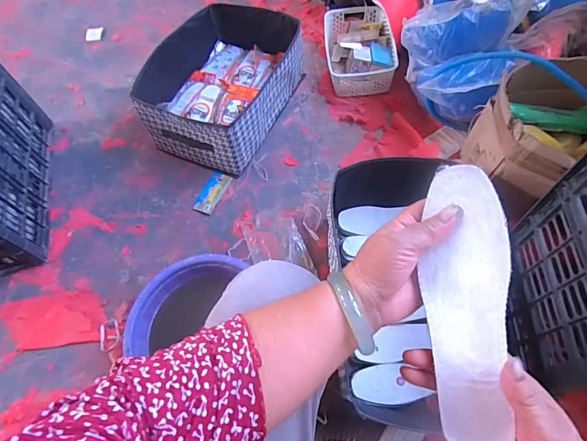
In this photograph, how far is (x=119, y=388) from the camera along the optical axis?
0.271m

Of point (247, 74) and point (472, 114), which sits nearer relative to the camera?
point (472, 114)

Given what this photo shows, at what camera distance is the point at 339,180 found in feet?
2.591

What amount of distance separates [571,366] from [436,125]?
0.717 metres

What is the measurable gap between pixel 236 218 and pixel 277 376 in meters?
0.699

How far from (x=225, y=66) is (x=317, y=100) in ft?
0.980

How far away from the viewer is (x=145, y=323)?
2.538 ft

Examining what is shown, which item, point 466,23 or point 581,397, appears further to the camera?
point 466,23

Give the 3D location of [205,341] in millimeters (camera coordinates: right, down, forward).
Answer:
(-69, 95, 299)

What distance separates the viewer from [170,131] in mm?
971

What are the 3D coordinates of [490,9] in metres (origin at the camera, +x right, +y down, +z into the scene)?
(0.432, -0.462, 0.815)

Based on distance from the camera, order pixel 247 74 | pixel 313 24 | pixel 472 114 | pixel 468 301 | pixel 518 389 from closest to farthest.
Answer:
pixel 518 389, pixel 468 301, pixel 472 114, pixel 247 74, pixel 313 24

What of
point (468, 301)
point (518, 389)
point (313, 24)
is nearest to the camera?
point (518, 389)

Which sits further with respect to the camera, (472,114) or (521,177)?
(472,114)

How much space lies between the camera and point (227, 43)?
3.859ft

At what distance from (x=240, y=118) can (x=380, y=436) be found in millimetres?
713

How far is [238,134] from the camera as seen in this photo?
885mm

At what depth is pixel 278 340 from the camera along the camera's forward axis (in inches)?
11.49

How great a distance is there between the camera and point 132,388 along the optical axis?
270mm

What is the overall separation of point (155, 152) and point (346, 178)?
0.578m

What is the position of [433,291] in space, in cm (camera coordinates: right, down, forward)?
(11.9, 6.0, 31.9)

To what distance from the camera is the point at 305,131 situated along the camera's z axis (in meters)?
1.073

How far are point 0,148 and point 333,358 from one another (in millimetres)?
970
